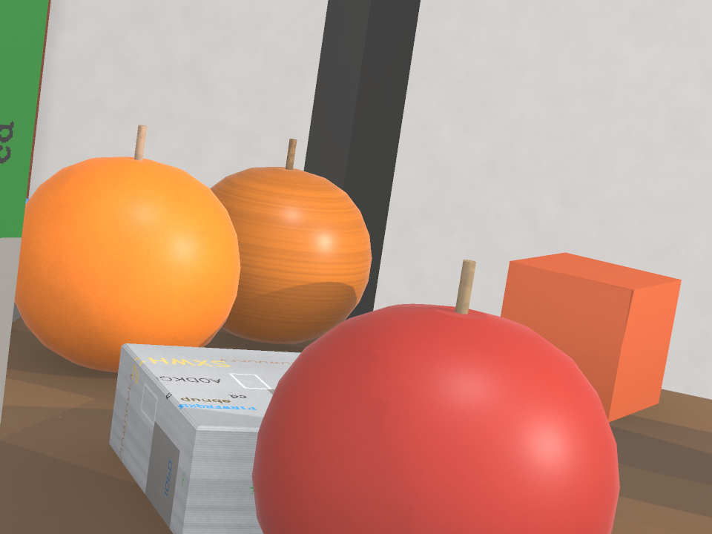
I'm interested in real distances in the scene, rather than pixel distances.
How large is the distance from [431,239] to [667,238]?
46.9 cm

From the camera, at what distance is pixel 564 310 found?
522mm

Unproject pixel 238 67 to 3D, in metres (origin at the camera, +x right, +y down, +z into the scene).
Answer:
(-0.235, -0.400, 3.298)

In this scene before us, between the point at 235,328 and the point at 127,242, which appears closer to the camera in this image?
the point at 127,242

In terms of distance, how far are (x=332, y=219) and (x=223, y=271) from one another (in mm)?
68

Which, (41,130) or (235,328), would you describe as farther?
(41,130)

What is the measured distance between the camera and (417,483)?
28.7cm

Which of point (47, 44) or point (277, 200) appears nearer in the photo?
point (277, 200)

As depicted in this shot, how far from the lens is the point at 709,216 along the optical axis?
324.5 cm

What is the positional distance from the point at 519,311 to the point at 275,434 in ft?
0.770

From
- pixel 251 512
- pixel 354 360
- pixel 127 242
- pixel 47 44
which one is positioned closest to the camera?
pixel 354 360

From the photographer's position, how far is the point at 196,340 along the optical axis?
47.7 cm

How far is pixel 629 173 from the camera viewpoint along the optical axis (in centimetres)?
324.8

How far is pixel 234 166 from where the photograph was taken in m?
3.331

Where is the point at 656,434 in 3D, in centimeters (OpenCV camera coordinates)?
(9.3, 5.2, 51.2)

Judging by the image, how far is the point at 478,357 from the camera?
29.9cm

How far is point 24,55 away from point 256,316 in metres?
0.293

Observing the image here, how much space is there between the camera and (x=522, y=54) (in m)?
3.234

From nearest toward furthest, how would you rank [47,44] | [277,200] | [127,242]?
1. [127,242]
2. [277,200]
3. [47,44]

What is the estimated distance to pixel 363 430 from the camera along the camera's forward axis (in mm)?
292

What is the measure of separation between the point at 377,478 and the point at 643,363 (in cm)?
26.0

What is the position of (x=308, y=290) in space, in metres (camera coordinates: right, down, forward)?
(-0.015, 0.007, 0.529)

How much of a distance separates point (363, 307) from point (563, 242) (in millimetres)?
1732
